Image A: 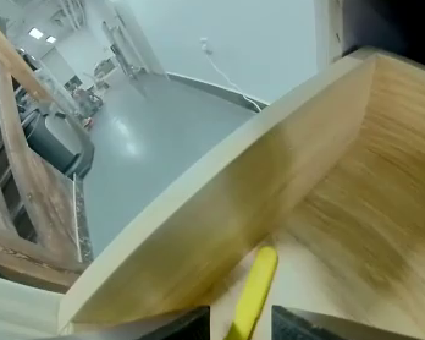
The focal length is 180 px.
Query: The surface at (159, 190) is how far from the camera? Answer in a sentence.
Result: The z-distance from the camera to the surface at (159, 190) is 44.9 inches.
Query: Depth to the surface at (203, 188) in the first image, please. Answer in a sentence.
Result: The camera is separated from the surface at (203, 188) in the first image by 3.1 inches.
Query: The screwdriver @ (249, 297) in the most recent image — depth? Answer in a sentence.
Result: The screwdriver @ (249, 297) in the most recent image appears at a camera distance of 4.6 inches.
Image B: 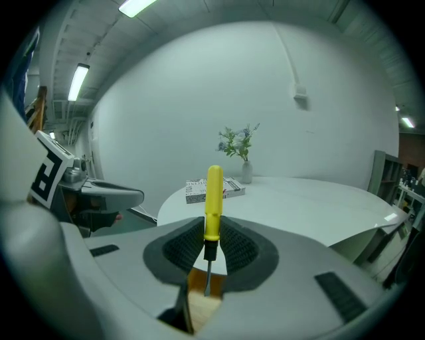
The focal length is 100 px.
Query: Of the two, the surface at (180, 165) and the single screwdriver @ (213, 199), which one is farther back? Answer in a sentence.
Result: When the surface at (180, 165) and the single screwdriver @ (213, 199) are compared by camera distance, the farther is the surface at (180, 165).
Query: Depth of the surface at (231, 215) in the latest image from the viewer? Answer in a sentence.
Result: The range from the camera to the surface at (231, 215) in the latest image is 11.8 inches.
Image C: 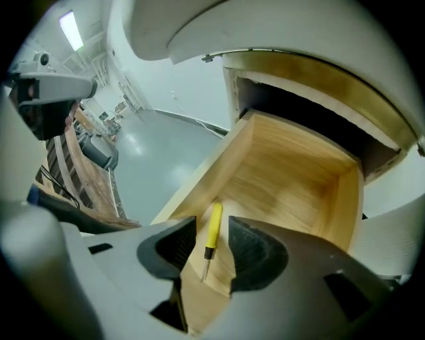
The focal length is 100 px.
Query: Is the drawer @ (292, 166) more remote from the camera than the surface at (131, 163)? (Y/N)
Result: N
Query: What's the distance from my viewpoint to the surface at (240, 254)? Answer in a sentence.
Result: The surface at (240, 254) appears at a camera distance of 2.9 inches.
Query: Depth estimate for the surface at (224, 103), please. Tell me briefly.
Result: The surface at (224, 103) is at a depth of 28.5 inches.
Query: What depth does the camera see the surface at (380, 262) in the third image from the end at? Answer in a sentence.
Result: In camera coordinates, the surface at (380, 262) in the third image from the end has a depth of 3.8 inches.
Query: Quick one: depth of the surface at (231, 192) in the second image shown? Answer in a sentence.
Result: The surface at (231, 192) in the second image shown lies at roughly 15.9 inches from the camera.
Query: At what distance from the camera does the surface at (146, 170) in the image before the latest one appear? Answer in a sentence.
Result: The camera sees the surface at (146, 170) in the image before the latest one at a depth of 38.1 inches.
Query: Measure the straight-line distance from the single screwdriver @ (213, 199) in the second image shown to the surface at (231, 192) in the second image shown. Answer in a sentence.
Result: The distance separating the single screwdriver @ (213, 199) in the second image shown and the surface at (231, 192) in the second image shown is roughly 12.2 inches.
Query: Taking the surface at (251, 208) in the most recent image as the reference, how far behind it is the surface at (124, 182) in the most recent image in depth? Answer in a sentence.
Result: Behind the surface at (251, 208) in the most recent image, at a greater camera distance, sits the surface at (124, 182) in the most recent image, by 36.9 inches.
